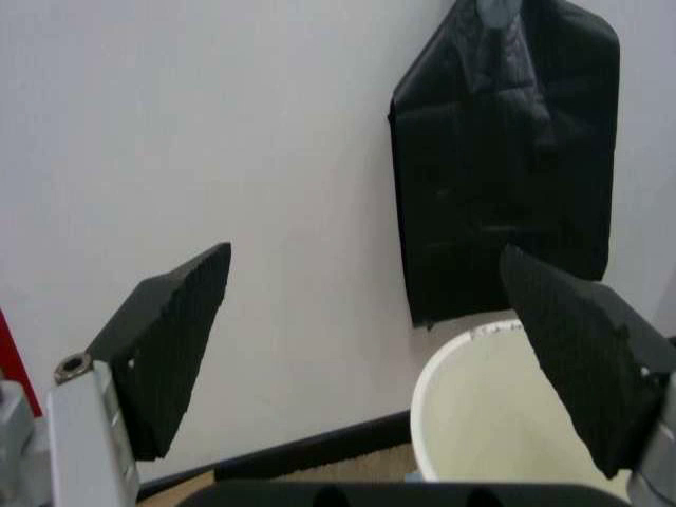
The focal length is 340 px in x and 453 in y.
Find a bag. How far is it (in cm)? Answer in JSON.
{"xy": [503, 111], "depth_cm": 46.2}
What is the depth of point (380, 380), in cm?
61.9
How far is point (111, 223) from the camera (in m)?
0.50
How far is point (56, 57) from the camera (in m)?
0.45
